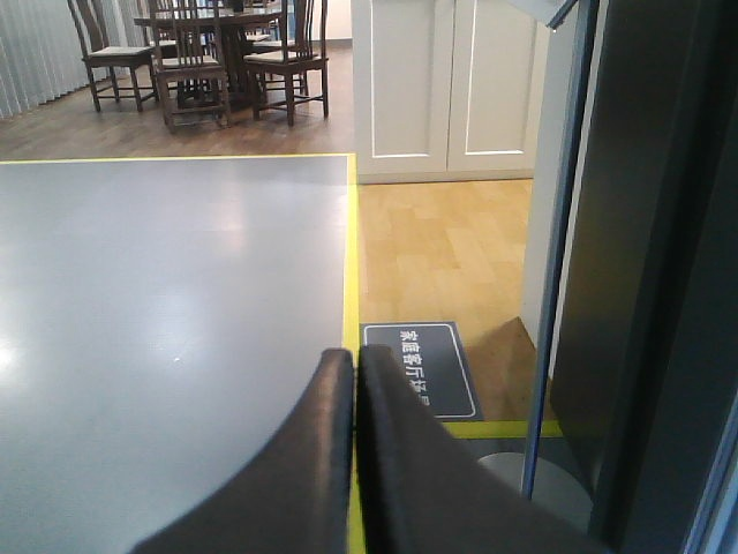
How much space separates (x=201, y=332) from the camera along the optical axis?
1.776 m

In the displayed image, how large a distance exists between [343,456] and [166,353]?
1.720 m

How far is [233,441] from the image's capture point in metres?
1.356

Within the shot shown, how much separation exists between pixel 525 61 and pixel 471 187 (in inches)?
24.69

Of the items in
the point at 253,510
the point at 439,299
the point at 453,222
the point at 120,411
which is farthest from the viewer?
the point at 453,222

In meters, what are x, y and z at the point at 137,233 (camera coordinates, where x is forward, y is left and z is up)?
(2.500, 0.955, 0.073)

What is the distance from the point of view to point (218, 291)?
6.574ft

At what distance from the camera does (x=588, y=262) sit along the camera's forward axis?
3.707ft

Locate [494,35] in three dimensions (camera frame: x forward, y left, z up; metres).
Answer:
(2.582, -0.624, 0.972)

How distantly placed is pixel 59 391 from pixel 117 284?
0.585m

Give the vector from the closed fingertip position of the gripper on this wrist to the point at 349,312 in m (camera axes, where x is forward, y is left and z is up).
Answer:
(1.794, 0.020, -0.179)

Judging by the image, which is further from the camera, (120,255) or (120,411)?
(120,255)

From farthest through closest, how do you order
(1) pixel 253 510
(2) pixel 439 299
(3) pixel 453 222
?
(3) pixel 453 222
(2) pixel 439 299
(1) pixel 253 510

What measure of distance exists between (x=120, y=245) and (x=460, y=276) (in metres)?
1.386

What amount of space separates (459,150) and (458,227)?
0.567 metres

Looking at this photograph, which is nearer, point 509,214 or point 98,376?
point 98,376

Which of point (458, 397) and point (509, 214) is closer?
point (458, 397)

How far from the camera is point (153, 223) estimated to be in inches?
102.74

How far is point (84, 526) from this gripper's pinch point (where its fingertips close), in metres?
1.276

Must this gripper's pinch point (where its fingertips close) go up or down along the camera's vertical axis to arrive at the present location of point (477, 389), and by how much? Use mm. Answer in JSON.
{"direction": "down", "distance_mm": 344}

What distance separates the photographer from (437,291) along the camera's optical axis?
1994mm

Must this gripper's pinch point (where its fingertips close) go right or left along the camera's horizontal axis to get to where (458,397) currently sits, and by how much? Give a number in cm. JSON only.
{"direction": "right", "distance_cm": 27.3}

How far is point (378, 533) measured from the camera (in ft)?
0.244

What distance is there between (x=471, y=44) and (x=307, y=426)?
2721 mm

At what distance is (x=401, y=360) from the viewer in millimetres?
1606

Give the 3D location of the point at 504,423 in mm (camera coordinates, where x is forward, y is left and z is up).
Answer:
(1435, -374, -434)

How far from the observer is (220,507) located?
0.064m
